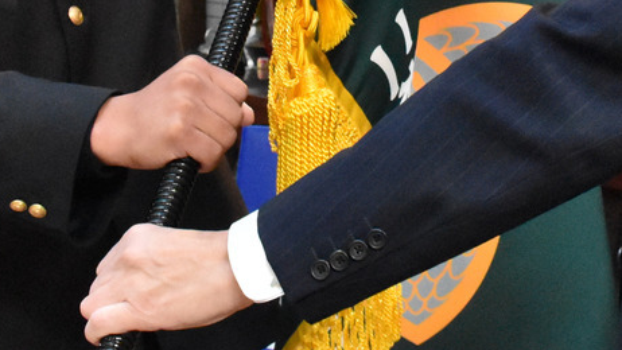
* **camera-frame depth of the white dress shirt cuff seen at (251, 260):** 1.75 m.
